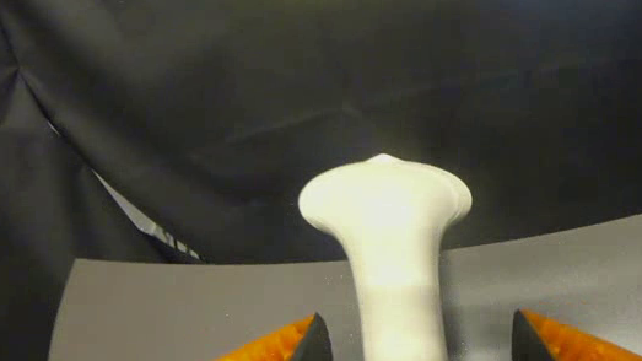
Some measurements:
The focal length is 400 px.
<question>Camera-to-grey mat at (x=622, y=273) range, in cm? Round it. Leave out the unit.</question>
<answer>17</answer>
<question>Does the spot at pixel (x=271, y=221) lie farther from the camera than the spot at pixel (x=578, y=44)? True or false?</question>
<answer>true</answer>
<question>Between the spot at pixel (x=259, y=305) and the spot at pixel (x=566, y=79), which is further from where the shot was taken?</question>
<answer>spot at pixel (x=566, y=79)</answer>
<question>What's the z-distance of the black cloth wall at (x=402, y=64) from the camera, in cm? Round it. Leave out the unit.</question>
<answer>58</answer>
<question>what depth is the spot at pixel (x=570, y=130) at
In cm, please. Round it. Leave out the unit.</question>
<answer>59</answer>
